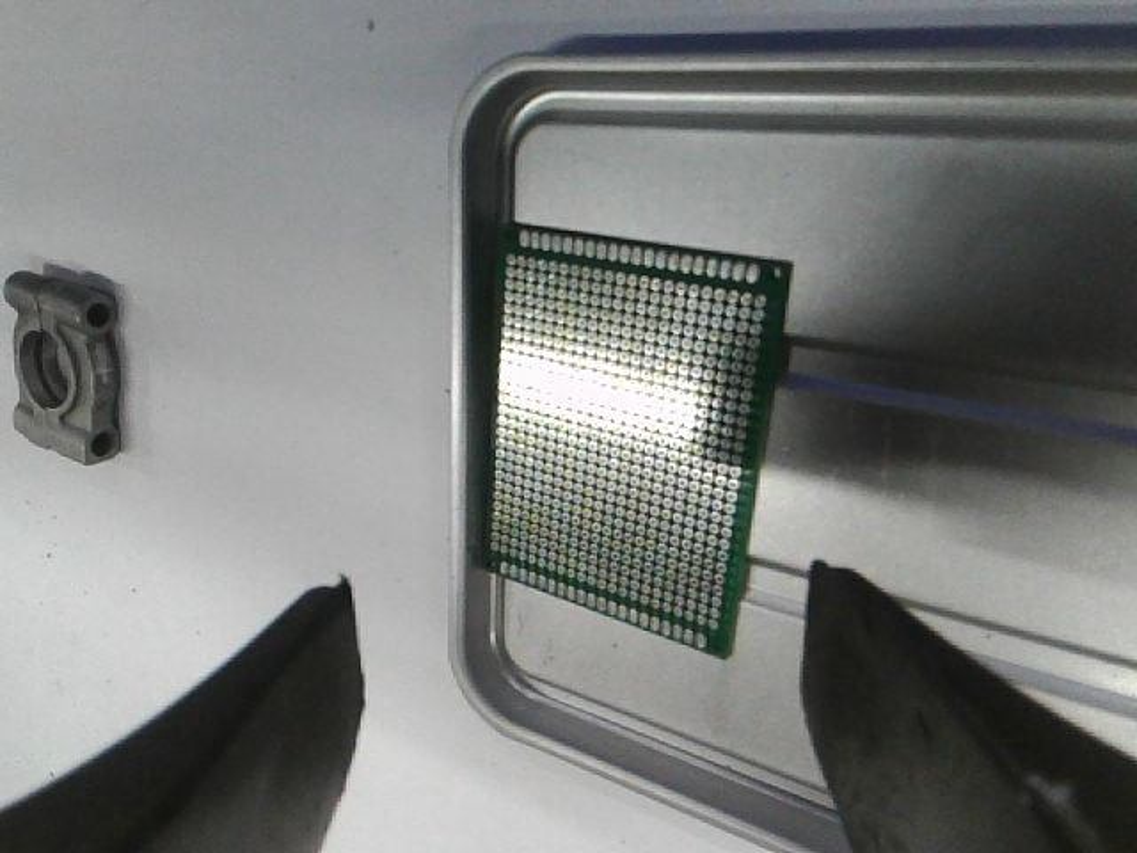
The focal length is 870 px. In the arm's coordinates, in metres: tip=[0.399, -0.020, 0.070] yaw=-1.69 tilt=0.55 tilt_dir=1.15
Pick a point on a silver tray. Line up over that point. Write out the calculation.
Silver tray: at (946, 196)
Spot straight below the gripper: (741, 514)
Offset right in the picture ~ 0.033 m
Offset up in the picture ~ 0.058 m
Picture right, in the arm's axes = (cos(yaw), sin(yaw)) = (cos(-1.69), sin(-1.69)) = (-0.119, -0.993)
Picture up, in the arm's axes = (-sin(yaw), cos(yaw)) = (0.993, -0.119)
Move = offset right * picture right + offset up * picture up = 0.033 * (-0.119, -0.993) + 0.058 * (0.993, -0.119) = (0.054, -0.040) m
New position = tip + move = (0.399, -0.020) + (0.054, -0.040) = (0.453, -0.060) m
Distance to move = sqrt(0.054**2 + (-0.040)**2) = 0.067 m
Lined up already (within 0.02 m)? 0.067 >= 0.02, so no
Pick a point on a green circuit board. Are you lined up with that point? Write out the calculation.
Green circuit board: at (642, 363)
Spot straight below the gripper: (741, 514)
Offset right in the picture ~ -0.020 m
Offset up in the picture ~ 0.029 m
Picture right, in the arm's axes = (cos(yaw), sin(yaw)) = (cos(-1.69), sin(-1.69)) = (-0.119, -0.993)
Picture up, in the arm's axes = (-sin(yaw), cos(yaw)) = (0.993, -0.119)
Move = offset right * picture right + offset up * picture up = -0.020 * (-0.119, -0.993) + 0.029 * (0.993, -0.119) = (0.031, 0.016) m
New position = tip + move = (0.399, -0.020) + (0.031, 0.016) = (0.430, -0.004) m
Distance to move = sqrt(0.031**2 + 0.016**2) = 0.035 m
Lined up (within 0.02 m)? 0.035 >= 0.02, so no
